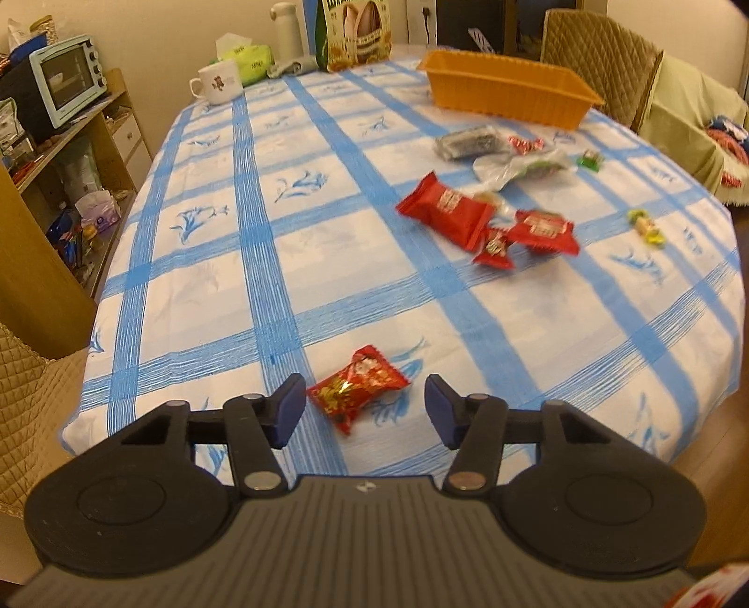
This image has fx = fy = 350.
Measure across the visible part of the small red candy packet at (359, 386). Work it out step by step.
Real size ≈ 4.5 cm
Endpoints: (325, 414), (389, 362)
Size in pixels = √((389 - 325)² + (414 - 362)²) = 82 px
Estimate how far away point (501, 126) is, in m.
0.41
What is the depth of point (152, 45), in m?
0.93
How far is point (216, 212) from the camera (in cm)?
32.1
